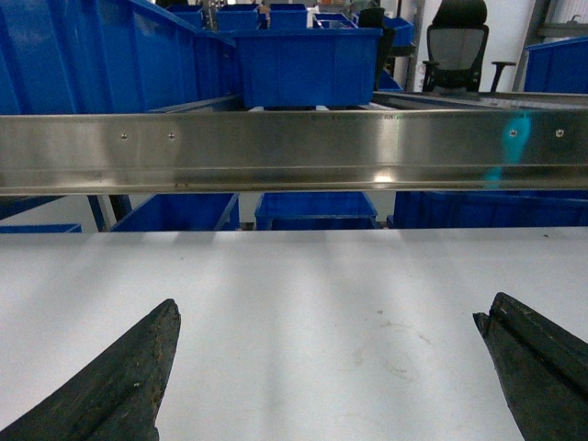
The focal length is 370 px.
**Question:** Lateral shift needed to align the end effector with the steel shelf rail near <295, 152>? In centimeters, please.
**Answer:** 1.7 cm to the left.

**Question:** Distance from the jaw tips to the steel shelf rail near <295, 152> along the approach axis? In centimeters, please.
**Answer:** 36.7 cm.

